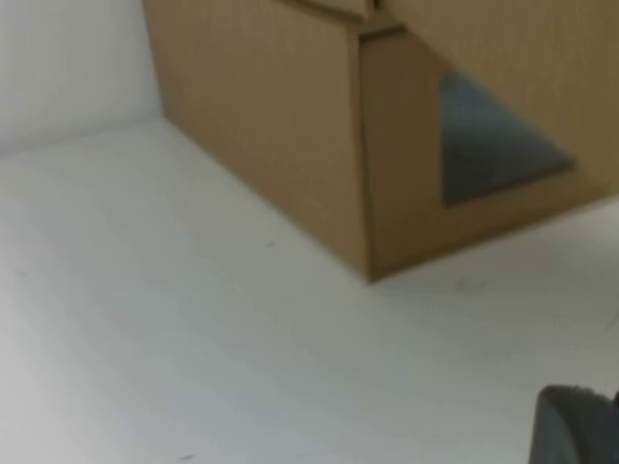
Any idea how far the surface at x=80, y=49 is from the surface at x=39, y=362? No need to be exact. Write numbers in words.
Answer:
Thirteen inches.
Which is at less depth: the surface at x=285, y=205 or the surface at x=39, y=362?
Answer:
The surface at x=39, y=362.
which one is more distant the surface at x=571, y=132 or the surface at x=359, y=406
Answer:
The surface at x=359, y=406.
